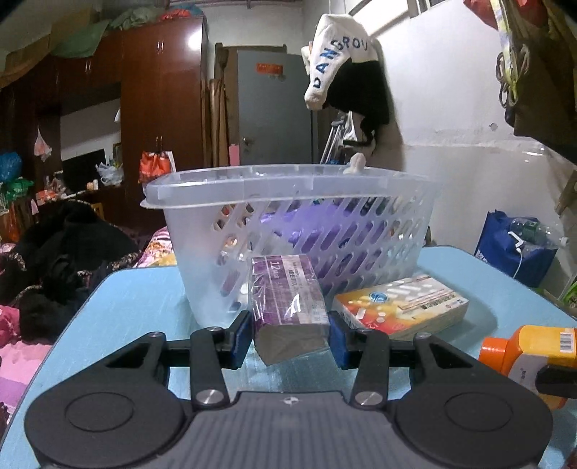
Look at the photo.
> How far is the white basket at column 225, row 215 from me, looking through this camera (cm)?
17.7 cm
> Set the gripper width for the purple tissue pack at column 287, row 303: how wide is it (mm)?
39 mm
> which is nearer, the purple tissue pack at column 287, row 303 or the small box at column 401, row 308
the purple tissue pack
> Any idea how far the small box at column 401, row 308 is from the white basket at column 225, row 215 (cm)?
16.2 cm
